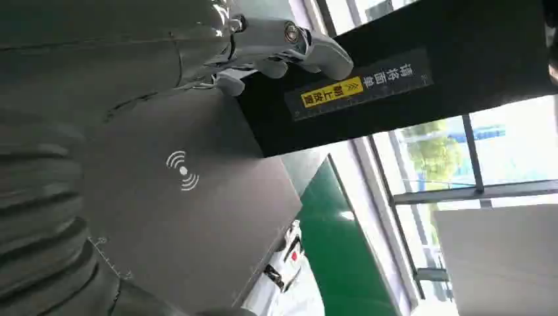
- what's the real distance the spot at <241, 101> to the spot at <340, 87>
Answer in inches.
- The distance is about 7.1 inches.
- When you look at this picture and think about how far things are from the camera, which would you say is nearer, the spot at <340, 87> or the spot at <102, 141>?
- It's the spot at <102, 141>.
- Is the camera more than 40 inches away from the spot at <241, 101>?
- No
